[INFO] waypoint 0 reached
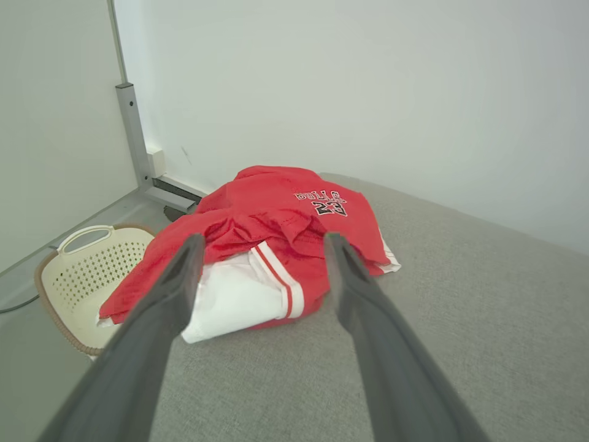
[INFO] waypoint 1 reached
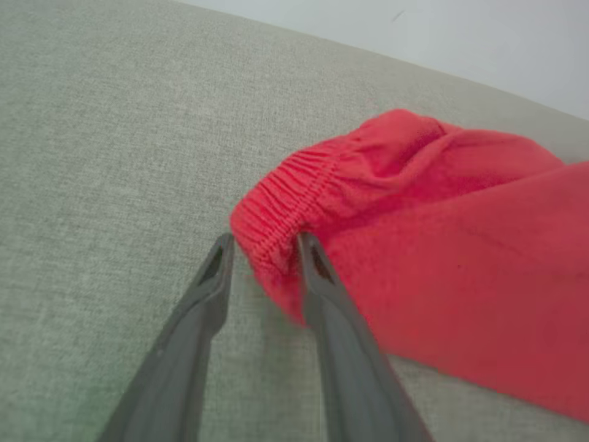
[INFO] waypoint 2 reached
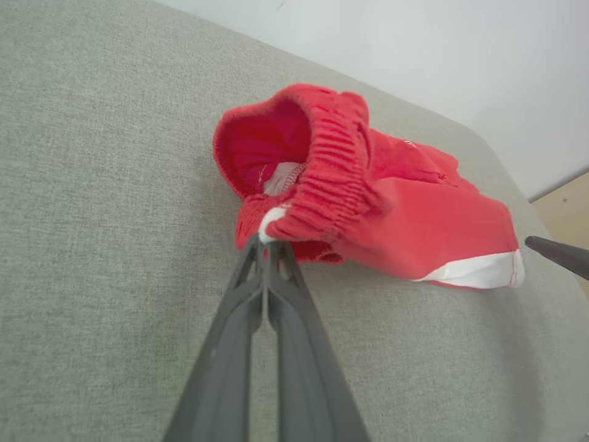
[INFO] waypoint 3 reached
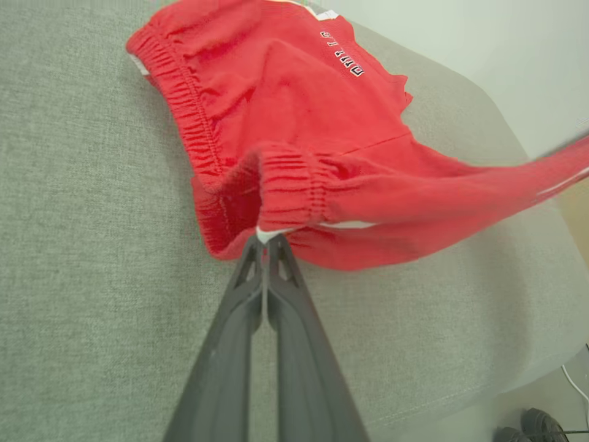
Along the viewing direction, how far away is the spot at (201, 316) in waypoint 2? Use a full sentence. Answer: Along the camera's viewing axis, the spot at (201, 316) in waypoint 2 is 6.0 inches out.
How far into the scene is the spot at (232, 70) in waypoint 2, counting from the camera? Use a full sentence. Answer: The z-distance from the camera to the spot at (232, 70) in waypoint 2 is 11.1 inches.
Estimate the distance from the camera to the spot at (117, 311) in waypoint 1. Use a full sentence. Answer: Relative to the camera, the spot at (117, 311) in waypoint 1 sits at a depth of 4.0 inches.
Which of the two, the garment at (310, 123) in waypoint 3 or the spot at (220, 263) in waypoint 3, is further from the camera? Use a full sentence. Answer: Of the pair the garment at (310, 123) in waypoint 3 and the spot at (220, 263) in waypoint 3, the one farther out is the garment at (310, 123) in waypoint 3.
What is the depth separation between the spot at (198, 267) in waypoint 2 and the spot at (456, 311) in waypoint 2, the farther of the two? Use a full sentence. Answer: The spot at (456, 311) in waypoint 2 sits deeper in the scene than the spot at (198, 267) in waypoint 2, by 4.1 inches.
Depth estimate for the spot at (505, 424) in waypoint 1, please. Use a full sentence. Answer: The camera is separated from the spot at (505, 424) in waypoint 1 by 5.0 inches.
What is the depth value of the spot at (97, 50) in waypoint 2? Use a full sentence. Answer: From where the picture was taken, the spot at (97, 50) in waypoint 2 is about 8.2 inches away.
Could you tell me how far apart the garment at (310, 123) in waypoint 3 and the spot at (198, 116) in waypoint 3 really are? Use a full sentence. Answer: Going straight from the garment at (310, 123) in waypoint 3 to the spot at (198, 116) in waypoint 3 covers 3.9 inches.
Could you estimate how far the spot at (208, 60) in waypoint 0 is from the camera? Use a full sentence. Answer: Seen from the camera, the spot at (208, 60) in waypoint 0 lies at a depth of 27.8 inches.
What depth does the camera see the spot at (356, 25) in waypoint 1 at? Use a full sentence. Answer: The camera sees the spot at (356, 25) in waypoint 1 at a depth of 18.2 inches.
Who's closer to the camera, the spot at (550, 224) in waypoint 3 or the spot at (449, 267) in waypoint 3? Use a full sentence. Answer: Comparing the spot at (550, 224) in waypoint 3 with the spot at (449, 267) in waypoint 3, the nearer to the camera is the spot at (449, 267) in waypoint 3.
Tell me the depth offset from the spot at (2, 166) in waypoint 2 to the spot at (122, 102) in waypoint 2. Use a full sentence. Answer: Along the depth axis, the spot at (122, 102) in waypoint 2 lies beyond the spot at (2, 166) in waypoint 2 by 2.3 inches.
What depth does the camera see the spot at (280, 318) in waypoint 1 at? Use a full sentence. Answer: Seen from the camera, the spot at (280, 318) in waypoint 1 lies at a depth of 4.7 inches.
